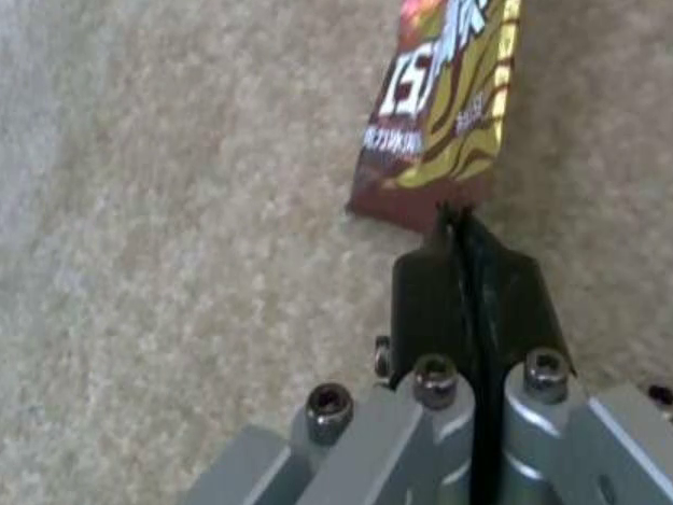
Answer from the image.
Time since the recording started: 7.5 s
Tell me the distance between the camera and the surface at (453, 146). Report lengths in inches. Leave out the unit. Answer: 5.2
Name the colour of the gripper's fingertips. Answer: The fingertips are black.
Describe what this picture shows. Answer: A gripper with dark fingertips and grey metal parts points at a shiny brown and gold packet lying on a speckled beige surface.
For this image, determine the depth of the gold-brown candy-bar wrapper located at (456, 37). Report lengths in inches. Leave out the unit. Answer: 5.5
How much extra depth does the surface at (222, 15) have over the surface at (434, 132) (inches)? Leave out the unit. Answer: 2.7
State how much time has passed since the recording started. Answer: 7.5 seconds have passed since the recording started.
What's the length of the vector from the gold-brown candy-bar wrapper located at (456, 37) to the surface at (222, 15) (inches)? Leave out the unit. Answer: 4.2
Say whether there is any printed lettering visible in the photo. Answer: Yes, there is.
